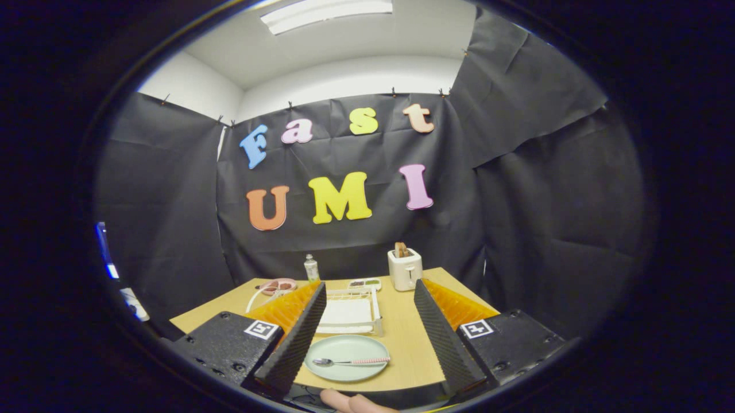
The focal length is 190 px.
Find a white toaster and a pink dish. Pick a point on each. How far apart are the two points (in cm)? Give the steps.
White toaster: at (405, 269), depth ≈ 70.3 cm
Pink dish: at (278, 285), depth ≈ 80.2 cm
Difference in the image plane ≈ 64.6 cm
Depth difference = 80.2 - 70.3 = 9.9 cm
Straight-line distance = √(difference in the image plane² + depth difference²) = √(64.6² + 9.9²) = 65.4 cm
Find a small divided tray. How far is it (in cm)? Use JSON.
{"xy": [365, 283], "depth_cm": 82.7}
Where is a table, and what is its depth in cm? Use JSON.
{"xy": [410, 344], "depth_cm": 32.2}
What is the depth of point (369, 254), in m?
1.045
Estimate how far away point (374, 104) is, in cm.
112.3
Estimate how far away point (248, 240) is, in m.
1.018
